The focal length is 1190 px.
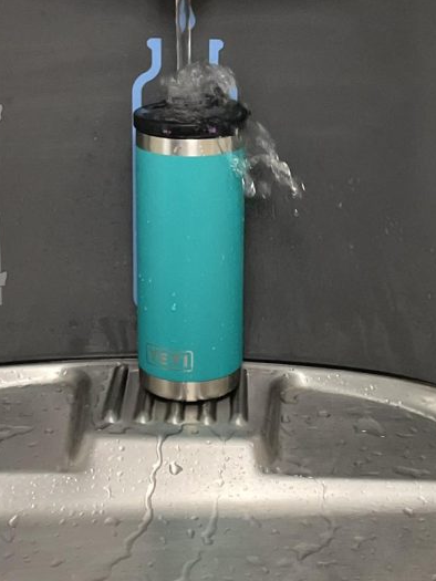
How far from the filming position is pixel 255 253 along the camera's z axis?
0.90m

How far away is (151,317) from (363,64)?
24 cm

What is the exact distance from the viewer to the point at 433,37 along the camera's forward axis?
0.80 meters

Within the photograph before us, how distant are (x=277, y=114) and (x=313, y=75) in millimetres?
39

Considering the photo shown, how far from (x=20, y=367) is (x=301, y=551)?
0.88 feet

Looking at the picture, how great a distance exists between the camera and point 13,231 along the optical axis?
88cm

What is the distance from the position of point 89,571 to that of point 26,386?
0.63 ft

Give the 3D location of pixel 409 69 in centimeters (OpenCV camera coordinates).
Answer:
(13, -15, 82)

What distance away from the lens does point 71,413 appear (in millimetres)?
879

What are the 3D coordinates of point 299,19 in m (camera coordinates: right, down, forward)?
(0.06, -0.19, 0.83)

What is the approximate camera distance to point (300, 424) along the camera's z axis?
0.87m

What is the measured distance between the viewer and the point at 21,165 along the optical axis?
2.83ft

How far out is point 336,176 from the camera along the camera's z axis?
860mm

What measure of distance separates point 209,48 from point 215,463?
0.29 m

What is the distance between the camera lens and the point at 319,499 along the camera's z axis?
0.82m

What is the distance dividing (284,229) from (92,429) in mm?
203

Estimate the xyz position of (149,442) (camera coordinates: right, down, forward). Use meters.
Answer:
(-0.05, 0.11, 0.84)

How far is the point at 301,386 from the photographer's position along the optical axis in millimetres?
909
